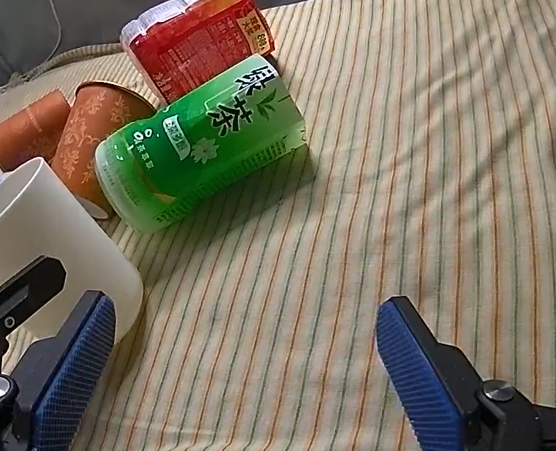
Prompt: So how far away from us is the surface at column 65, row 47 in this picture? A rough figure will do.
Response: 53 cm.

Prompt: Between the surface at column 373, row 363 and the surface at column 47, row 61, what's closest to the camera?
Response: The surface at column 373, row 363.

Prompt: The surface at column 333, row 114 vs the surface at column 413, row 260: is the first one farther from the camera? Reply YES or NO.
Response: YES.

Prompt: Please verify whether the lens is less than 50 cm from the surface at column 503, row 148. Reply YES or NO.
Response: YES.

